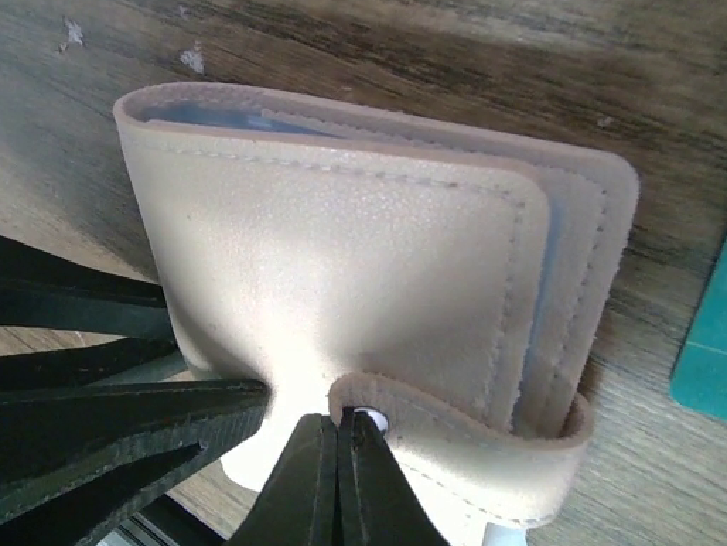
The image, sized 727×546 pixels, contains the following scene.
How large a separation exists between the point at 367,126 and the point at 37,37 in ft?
0.275

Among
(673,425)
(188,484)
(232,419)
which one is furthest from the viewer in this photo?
(188,484)

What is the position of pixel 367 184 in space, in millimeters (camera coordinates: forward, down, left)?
(71, -11, 0)

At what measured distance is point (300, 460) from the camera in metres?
0.075

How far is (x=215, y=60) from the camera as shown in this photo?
9.3 centimetres

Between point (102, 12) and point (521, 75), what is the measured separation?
80mm

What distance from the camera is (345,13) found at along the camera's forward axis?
77 millimetres

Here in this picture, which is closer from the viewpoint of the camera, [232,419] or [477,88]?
[477,88]

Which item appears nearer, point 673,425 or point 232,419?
point 673,425

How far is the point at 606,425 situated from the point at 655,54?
60 mm

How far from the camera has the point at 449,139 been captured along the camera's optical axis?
78 millimetres

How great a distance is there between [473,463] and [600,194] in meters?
0.047

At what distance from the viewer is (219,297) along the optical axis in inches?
3.91

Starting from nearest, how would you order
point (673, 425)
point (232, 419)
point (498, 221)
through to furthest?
1. point (498, 221)
2. point (673, 425)
3. point (232, 419)

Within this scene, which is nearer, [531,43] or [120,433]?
[531,43]

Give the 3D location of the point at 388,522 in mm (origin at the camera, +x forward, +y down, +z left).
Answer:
(62, 27, -3)

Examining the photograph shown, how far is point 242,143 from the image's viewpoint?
7.6cm

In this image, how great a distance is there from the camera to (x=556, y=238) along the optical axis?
2.74 inches

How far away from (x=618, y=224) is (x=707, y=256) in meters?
0.014

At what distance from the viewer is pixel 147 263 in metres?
0.141

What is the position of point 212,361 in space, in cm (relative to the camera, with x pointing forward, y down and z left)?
(11.7, 1.9, 3.2)

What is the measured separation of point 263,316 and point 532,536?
7.7 centimetres

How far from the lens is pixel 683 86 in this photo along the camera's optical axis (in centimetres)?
6.3
